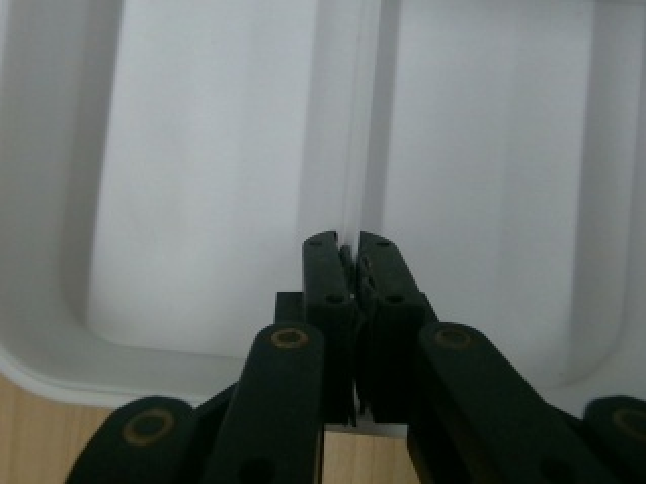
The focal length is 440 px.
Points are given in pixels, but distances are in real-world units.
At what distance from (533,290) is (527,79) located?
87 mm

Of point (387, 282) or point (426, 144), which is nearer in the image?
point (387, 282)

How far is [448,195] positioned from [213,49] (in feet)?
0.38

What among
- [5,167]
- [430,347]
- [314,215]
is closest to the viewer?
[430,347]

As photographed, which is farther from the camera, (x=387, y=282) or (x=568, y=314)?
(x=568, y=314)

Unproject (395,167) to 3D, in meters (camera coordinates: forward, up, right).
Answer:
(0.181, 0.031, 0.029)

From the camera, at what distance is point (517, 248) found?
7.18 inches

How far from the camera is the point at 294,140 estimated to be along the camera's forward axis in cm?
17.9

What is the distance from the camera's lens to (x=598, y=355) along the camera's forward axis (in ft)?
0.59

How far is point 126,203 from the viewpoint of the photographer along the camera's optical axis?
6.89 inches

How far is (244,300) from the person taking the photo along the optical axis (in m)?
0.17

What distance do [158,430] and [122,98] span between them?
16.1 cm

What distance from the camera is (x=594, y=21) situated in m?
0.19

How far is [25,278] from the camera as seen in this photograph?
141 mm

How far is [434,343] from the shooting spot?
0.239 ft

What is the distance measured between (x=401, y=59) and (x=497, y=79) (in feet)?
0.13

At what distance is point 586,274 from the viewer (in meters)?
0.18

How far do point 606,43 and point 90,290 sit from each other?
0.775ft

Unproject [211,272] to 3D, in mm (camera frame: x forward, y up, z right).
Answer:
(175, -12, -45)

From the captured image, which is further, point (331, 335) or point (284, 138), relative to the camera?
point (284, 138)

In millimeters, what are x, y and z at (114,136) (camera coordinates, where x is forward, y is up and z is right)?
(177, 43, -86)

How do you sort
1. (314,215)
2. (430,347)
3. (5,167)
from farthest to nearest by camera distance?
(314,215)
(5,167)
(430,347)

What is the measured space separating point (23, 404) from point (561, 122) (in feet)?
1.07
